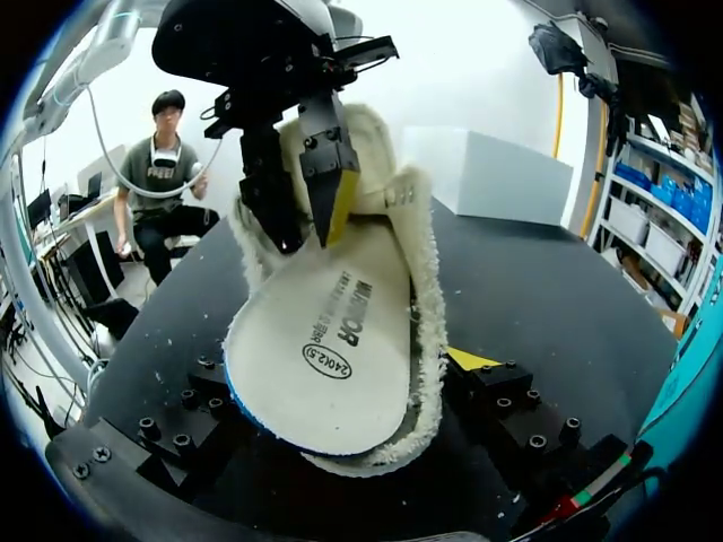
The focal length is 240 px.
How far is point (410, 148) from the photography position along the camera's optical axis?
1.865ft

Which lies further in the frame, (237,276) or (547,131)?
(547,131)

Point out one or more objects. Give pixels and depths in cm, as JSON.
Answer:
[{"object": "insole", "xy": [329, 340], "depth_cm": 8.7}]

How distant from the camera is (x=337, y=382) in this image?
0.243 feet

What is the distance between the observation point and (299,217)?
13.6cm

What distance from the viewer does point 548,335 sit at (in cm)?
14.7

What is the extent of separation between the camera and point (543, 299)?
0.612ft

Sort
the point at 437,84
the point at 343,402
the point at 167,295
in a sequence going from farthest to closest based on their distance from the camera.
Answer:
the point at 437,84 > the point at 167,295 > the point at 343,402

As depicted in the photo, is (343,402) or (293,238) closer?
(343,402)

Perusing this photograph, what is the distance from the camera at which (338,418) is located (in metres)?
0.062

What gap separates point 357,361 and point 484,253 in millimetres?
233

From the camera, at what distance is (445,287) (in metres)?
0.201

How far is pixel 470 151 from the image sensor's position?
1.013 ft

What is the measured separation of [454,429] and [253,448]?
9.9cm

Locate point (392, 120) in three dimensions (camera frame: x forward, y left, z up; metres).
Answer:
(1.185, -0.162, 0.853)

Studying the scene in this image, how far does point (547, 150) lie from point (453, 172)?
153.5cm

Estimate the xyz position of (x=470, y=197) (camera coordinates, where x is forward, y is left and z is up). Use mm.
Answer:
(351, -172, 116)

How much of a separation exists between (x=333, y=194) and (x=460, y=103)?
1.501 metres
